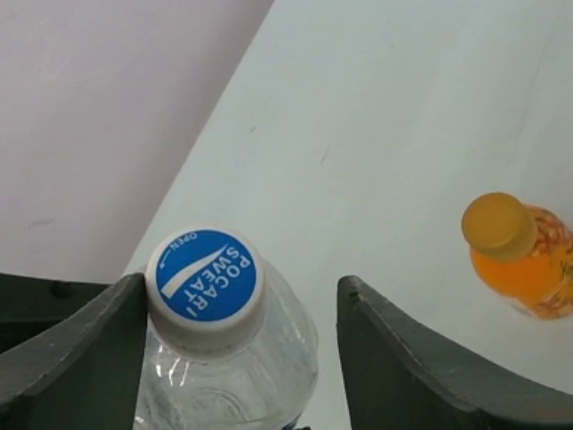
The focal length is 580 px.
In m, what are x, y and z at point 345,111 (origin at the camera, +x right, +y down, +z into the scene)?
(0.066, -0.117, 0.660)

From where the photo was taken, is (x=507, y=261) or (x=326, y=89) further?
(x=326, y=89)

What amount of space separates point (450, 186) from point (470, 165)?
2.5cm

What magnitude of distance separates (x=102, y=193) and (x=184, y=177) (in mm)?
123

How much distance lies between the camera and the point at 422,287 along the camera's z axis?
1.667 ft

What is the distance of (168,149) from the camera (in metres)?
0.862

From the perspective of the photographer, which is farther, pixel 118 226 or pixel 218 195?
pixel 118 226

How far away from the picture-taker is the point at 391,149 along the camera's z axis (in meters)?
0.596

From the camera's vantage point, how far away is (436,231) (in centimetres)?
52.2

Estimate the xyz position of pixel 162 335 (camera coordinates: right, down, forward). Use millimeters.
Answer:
(-31, 30, 143)

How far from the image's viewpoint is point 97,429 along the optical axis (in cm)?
9.9

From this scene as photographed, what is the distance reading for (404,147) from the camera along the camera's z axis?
58.6cm

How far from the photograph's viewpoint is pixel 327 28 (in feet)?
2.450

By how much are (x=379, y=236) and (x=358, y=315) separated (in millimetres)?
442

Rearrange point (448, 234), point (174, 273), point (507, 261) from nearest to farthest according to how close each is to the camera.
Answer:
1. point (174, 273)
2. point (507, 261)
3. point (448, 234)

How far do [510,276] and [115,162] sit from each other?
0.591 meters

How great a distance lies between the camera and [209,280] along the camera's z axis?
0.463 ft

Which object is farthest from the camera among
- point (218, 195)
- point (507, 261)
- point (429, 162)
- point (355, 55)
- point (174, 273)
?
point (218, 195)

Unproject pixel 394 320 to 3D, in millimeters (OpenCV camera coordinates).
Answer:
(20, 20, 111)

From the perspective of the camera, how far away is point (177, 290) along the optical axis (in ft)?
0.456

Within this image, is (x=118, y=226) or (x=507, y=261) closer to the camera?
(x=507, y=261)

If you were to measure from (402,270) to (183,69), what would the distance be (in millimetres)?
488

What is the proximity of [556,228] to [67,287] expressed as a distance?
0.995 feet
